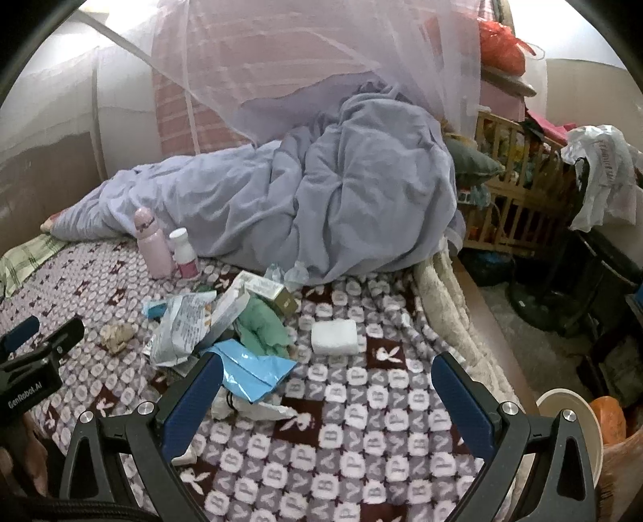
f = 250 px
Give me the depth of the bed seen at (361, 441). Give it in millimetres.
211
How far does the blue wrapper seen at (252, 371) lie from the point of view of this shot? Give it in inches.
9.8
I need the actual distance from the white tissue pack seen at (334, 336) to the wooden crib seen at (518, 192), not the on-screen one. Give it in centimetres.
107.8
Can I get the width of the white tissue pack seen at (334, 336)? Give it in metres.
0.058
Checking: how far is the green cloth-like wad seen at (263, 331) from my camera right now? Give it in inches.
12.3
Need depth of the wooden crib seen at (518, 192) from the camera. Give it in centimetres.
78.2
